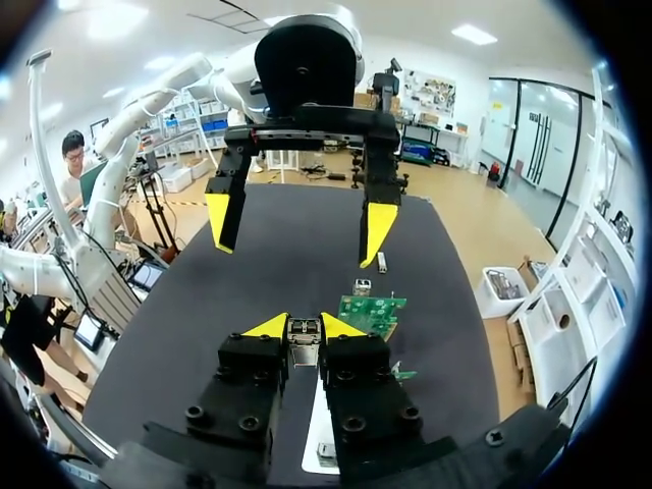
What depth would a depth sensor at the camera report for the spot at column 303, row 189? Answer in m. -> Estimated at 0.7 m.
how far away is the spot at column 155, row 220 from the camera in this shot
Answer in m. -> Roughly 1.4 m.
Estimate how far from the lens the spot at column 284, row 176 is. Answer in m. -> Roughly 2.9 m.
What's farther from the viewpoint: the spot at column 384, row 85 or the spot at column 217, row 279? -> The spot at column 384, row 85.
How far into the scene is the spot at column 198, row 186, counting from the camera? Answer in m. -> It's 2.7 m away.
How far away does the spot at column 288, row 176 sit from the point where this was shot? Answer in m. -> It's about 2.9 m away.
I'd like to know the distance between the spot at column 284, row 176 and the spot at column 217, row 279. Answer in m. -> It's about 2.7 m.
